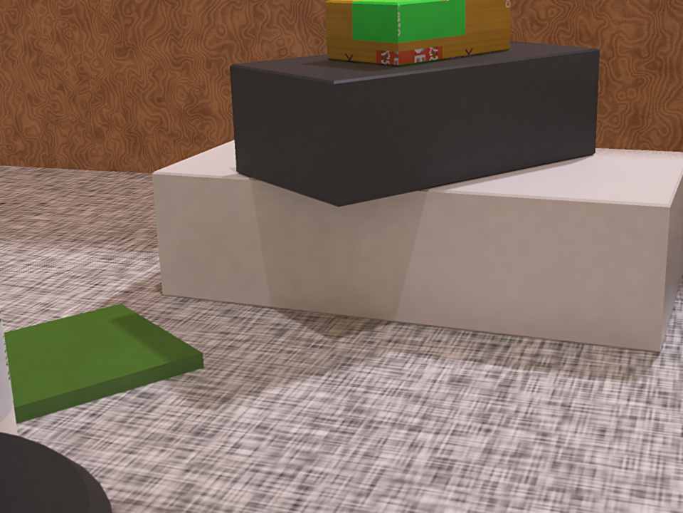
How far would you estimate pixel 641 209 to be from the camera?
333mm

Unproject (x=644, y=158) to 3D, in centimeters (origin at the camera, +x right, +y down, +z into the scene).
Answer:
(11.8, -3.8, 39.6)

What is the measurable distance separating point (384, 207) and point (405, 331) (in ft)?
0.15

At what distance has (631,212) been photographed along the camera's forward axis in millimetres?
334

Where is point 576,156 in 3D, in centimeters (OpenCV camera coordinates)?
(9.2, -3.9, 39.8)

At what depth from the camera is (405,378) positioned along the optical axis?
331 mm

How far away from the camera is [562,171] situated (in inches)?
14.93

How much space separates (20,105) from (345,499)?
47.7 cm

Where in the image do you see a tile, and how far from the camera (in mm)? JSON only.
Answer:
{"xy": [90, 359], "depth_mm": 341}

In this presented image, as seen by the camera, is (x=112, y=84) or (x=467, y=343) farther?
(x=112, y=84)

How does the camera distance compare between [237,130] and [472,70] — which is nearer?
[472,70]

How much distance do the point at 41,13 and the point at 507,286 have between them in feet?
1.32

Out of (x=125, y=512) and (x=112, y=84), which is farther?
(x=112, y=84)

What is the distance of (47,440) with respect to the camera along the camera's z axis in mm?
298

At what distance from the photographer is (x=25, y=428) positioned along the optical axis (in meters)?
0.31

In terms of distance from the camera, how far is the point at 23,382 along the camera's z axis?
0.33 meters

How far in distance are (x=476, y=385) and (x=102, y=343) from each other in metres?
0.13

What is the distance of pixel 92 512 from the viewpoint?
0.636ft
